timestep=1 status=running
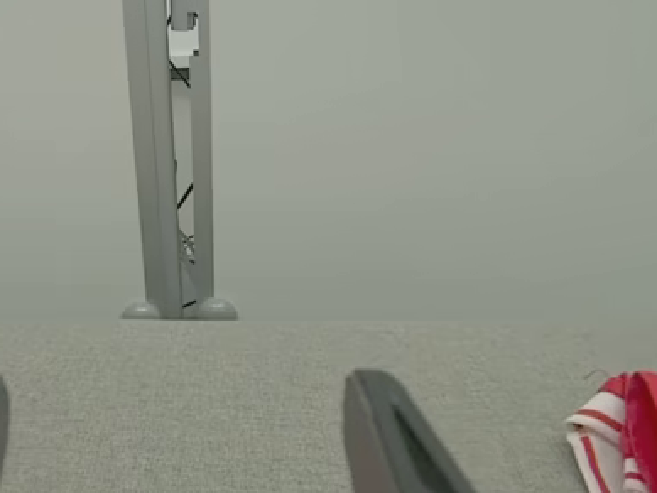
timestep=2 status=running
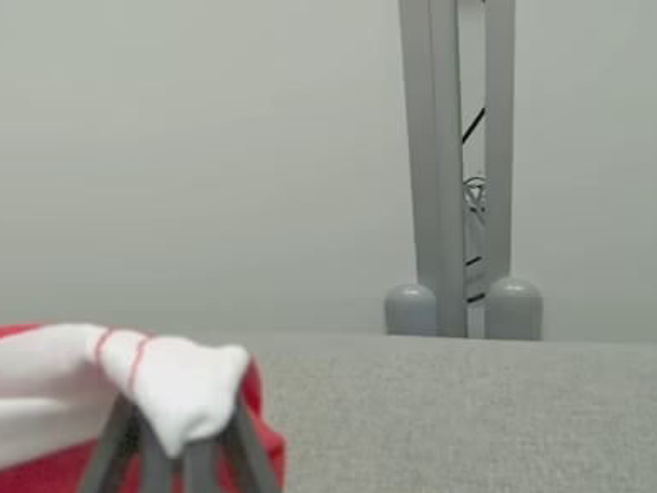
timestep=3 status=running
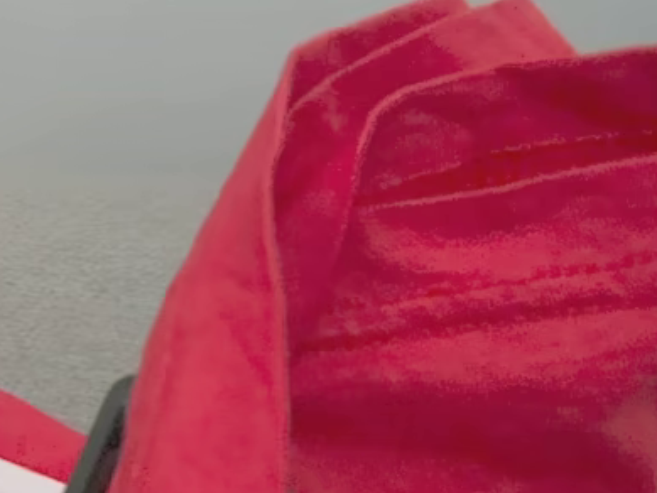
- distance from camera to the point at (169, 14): 27 in
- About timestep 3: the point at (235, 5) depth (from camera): 27 in
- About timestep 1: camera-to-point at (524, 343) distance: 19 in
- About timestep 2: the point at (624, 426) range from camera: 12 in
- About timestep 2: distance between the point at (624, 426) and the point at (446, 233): 14 in
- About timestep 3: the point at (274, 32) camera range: 27 in
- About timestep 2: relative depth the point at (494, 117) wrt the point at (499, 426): 12 in
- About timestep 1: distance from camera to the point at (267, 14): 28 in
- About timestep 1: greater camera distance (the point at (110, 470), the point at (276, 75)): the point at (276, 75)
